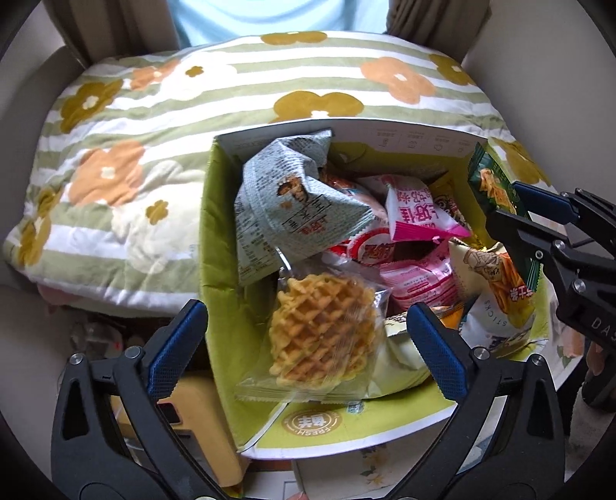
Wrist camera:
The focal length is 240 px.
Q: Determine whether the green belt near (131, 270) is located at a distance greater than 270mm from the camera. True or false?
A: I can't spot any green belt.
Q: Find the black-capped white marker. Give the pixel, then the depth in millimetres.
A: I can't tell, because I don't see any black-capped white marker.
